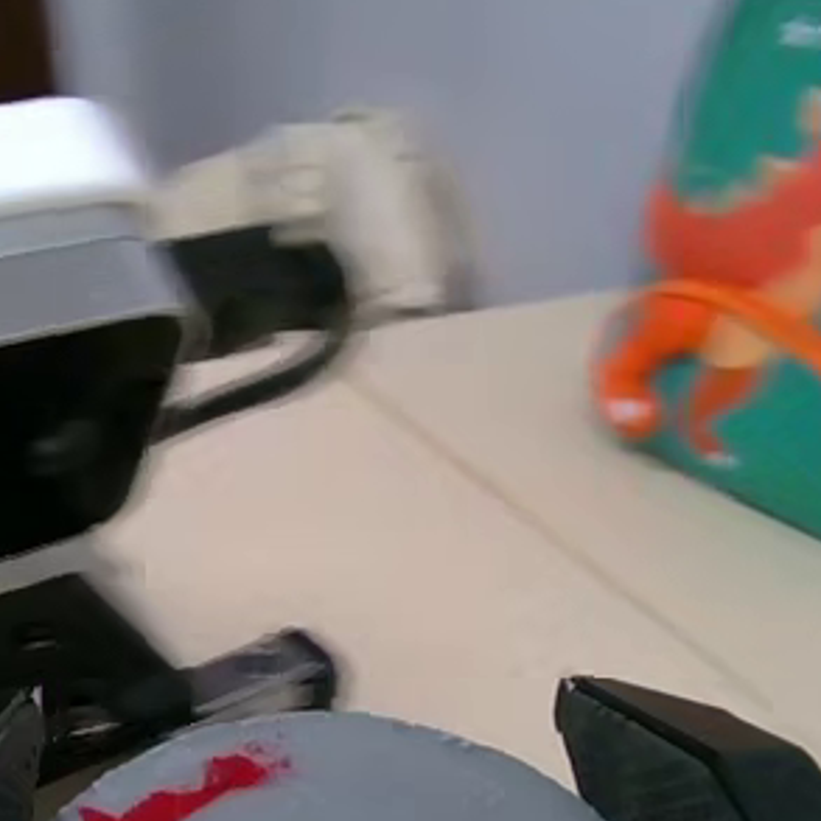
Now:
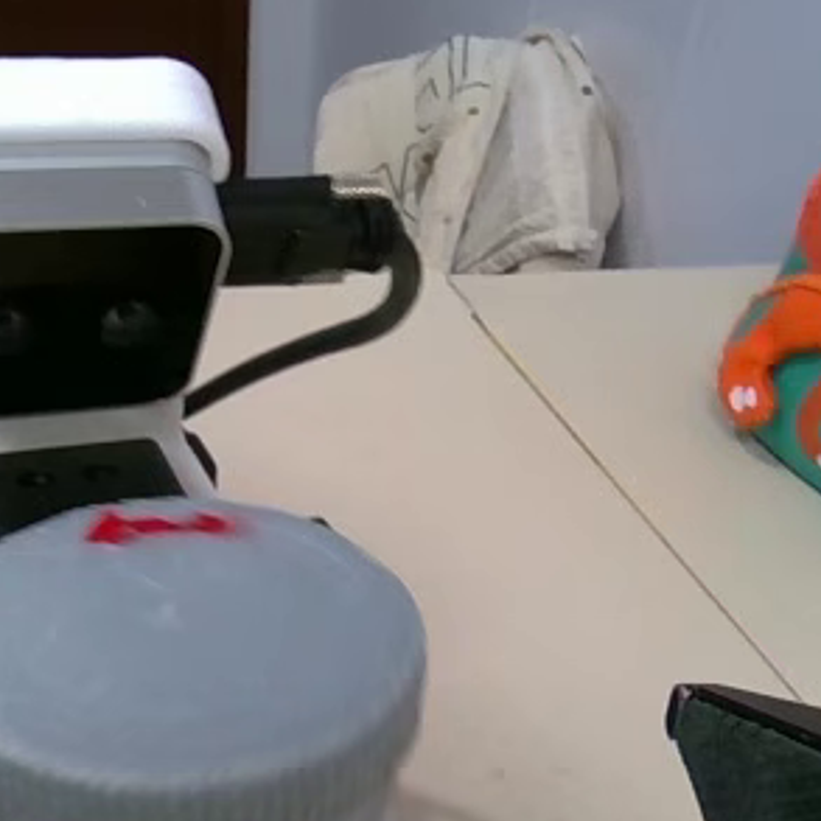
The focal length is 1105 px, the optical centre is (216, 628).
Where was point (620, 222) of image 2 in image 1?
[460, 273]
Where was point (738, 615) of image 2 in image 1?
[670, 623]
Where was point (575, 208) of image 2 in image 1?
[413, 267]
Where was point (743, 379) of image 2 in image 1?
[622, 392]
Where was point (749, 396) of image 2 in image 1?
[631, 407]
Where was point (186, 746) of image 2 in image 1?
moved
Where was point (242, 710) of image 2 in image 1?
moved
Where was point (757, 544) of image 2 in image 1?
[671, 551]
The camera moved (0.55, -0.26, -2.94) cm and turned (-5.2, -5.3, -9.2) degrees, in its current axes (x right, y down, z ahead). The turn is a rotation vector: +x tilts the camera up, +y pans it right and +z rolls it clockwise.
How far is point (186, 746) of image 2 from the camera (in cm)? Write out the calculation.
In image 1: it moved, so can't triangulate
Depth by eye: about 8.8 cm
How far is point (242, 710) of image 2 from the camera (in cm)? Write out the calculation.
In image 1: it moved, so can't triangulate
Depth by eye: about 9.2 cm
